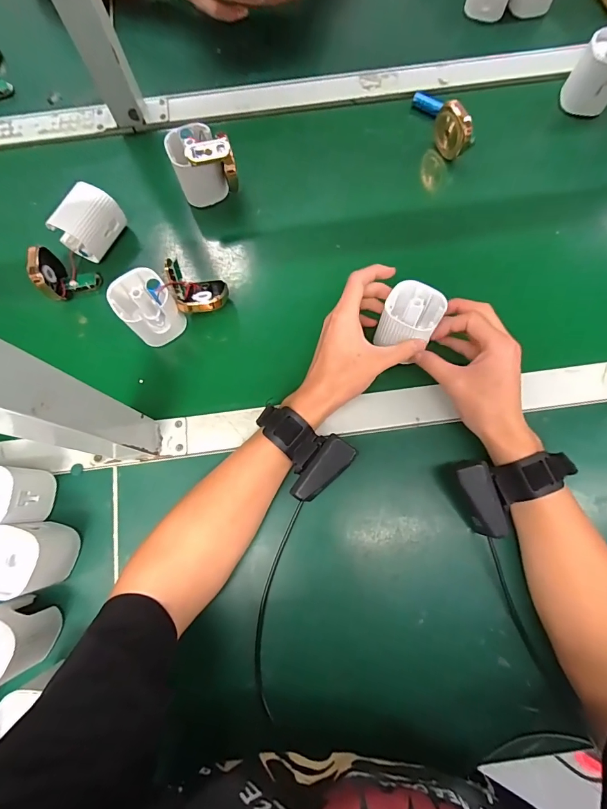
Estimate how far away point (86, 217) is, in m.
0.419
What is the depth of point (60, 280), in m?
0.407
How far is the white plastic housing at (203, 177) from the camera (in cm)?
45.2
